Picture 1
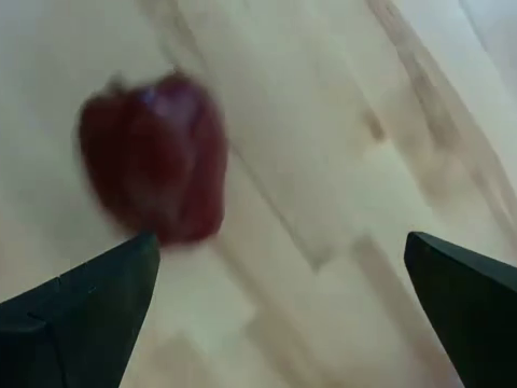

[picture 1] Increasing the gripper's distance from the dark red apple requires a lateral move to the right.
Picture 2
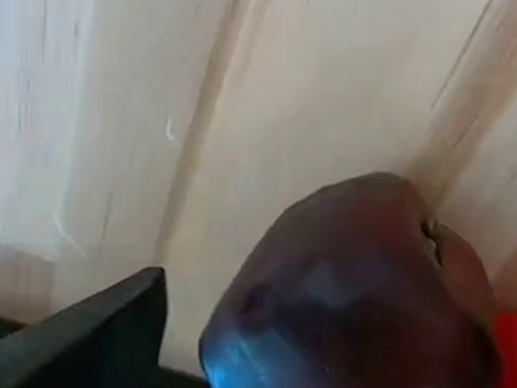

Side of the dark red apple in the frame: right.
